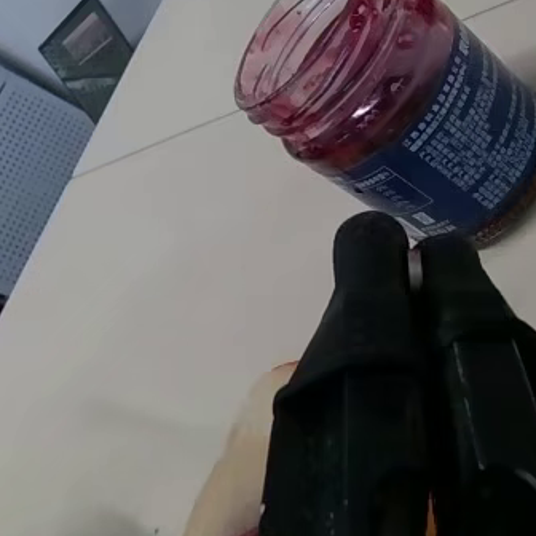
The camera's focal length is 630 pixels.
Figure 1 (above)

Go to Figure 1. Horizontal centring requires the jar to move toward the left.
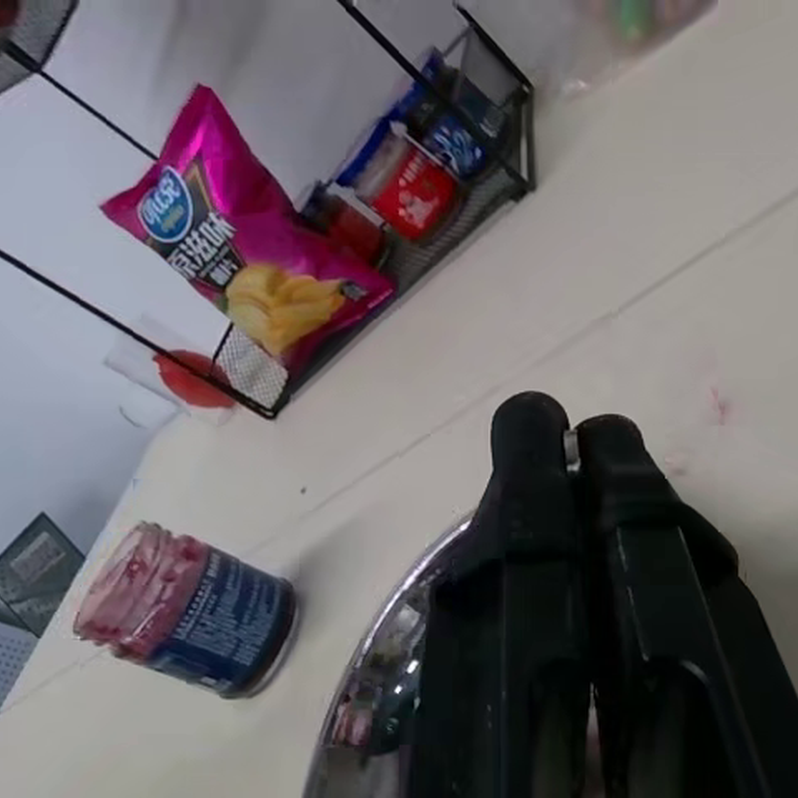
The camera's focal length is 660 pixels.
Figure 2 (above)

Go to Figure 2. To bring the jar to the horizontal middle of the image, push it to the right.
